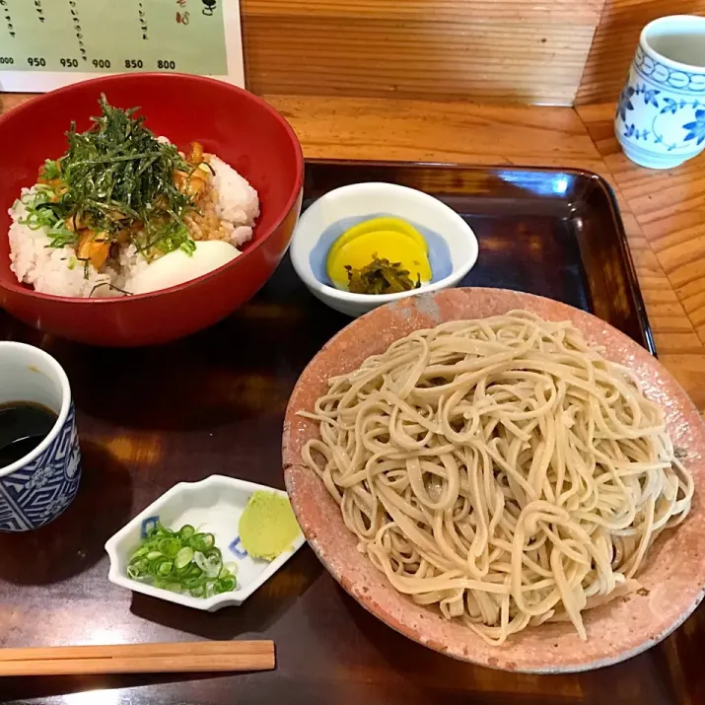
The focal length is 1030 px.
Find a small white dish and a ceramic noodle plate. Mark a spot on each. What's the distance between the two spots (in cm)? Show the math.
Small white dish: at (205, 518), depth ≈ 52.7 cm
Ceramic noodle plate: at (543, 643), depth ≈ 44.6 cm
Offset across the image ≈ 15.8 cm
Depth offset = 52.7 - 44.6 = 8.1 cm
Distance = sqrt(offset across the image^2 + depth offset^2) = sqrt(15.8^2 + 8.1^2) = 17.8 cm
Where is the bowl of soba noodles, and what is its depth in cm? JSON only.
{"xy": [504, 481], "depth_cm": 50.8}
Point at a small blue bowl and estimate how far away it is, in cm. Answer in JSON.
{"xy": [369, 206], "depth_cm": 64.7}
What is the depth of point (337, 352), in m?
0.542
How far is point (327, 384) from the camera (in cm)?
53.5
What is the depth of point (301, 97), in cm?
76.0
